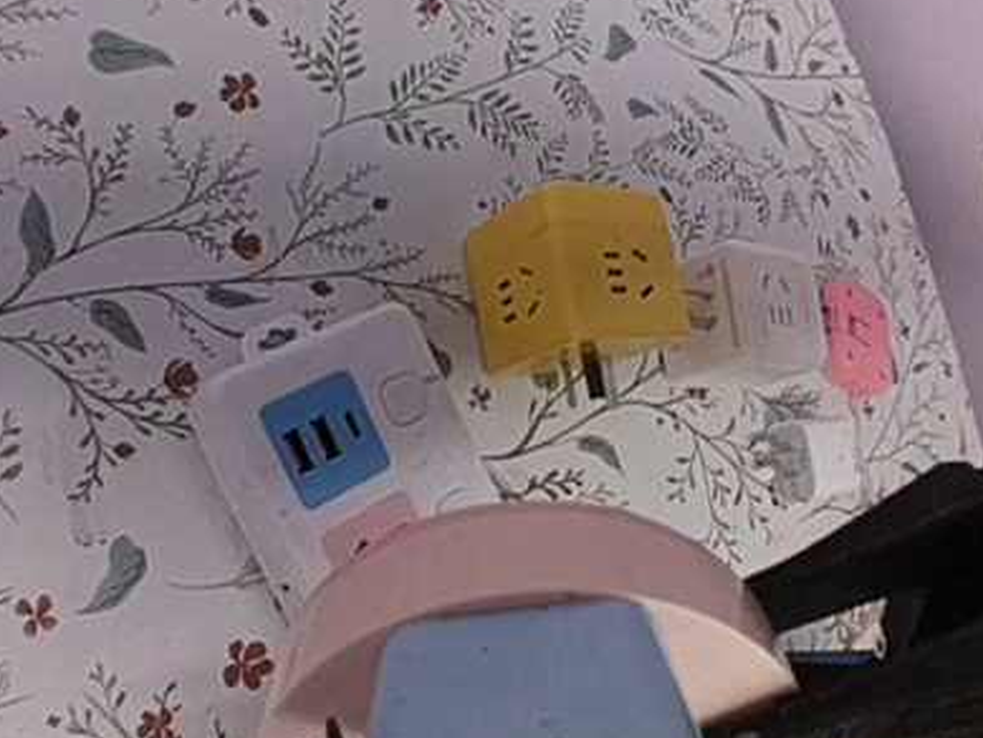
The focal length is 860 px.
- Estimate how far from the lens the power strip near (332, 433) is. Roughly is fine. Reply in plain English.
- The power strip near (332, 433) is at a depth of 10in.
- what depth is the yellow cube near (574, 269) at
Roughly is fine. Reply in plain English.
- Relative to the camera, the yellow cube near (574, 269) sits at a depth of 12in.
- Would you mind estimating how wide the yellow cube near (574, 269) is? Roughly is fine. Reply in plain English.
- Measured across, the yellow cube near (574, 269) comes to 3in.
